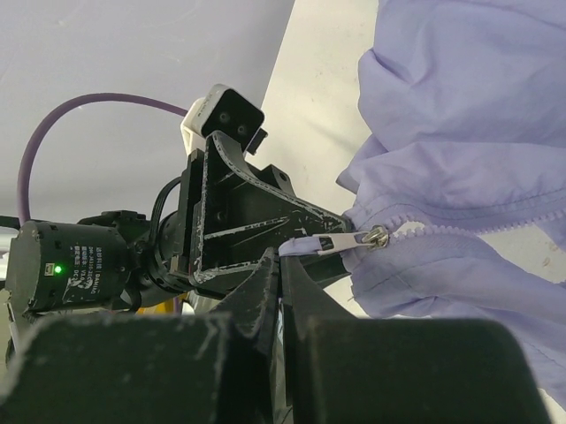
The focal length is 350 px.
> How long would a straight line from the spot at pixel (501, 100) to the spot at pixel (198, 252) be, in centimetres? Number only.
19.7
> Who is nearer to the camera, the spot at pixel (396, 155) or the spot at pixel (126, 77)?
spot at pixel (396, 155)
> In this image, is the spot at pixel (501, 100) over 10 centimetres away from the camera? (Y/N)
Y
